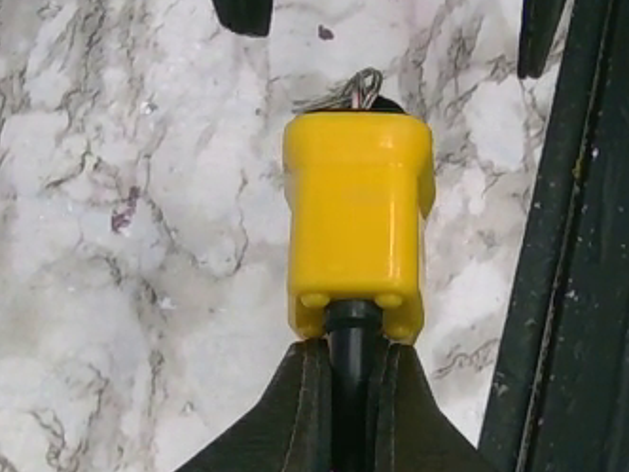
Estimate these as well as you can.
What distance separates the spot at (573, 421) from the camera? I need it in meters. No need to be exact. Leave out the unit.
0.40
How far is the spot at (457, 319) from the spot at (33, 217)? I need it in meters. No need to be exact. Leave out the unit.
0.22
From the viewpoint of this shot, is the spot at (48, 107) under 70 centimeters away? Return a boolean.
true
